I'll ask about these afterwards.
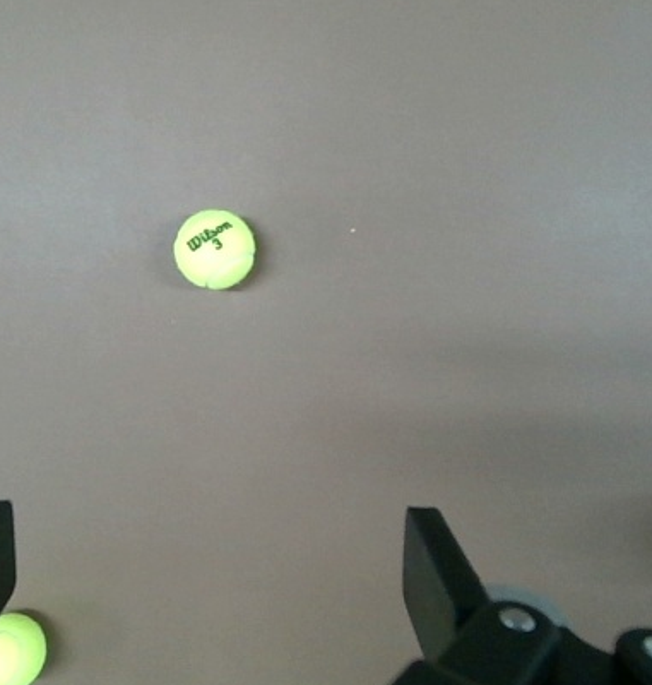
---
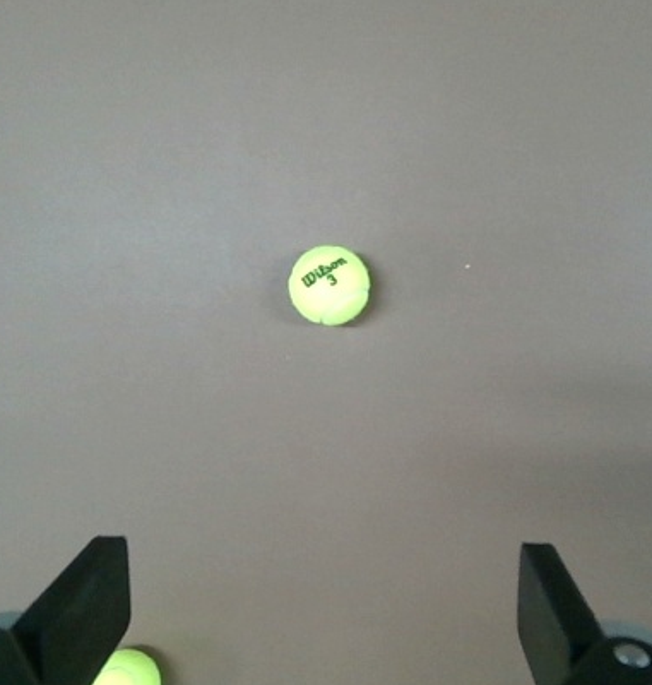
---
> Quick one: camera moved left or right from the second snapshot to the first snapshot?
right
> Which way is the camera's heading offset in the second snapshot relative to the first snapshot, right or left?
left
